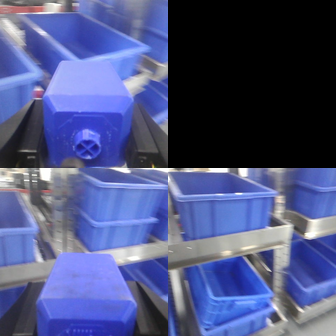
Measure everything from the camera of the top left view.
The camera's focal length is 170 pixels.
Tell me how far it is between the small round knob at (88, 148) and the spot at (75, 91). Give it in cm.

Best guess: 2.8 centimeters.

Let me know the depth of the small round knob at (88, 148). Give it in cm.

Roughly 8.4 centimeters.

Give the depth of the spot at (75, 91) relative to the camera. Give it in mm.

That's 89 millimeters.

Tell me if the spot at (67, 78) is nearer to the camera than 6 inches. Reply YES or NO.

YES.

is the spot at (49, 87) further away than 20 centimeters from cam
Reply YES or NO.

NO.

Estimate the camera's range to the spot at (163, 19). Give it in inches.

31.6 inches, roughly.

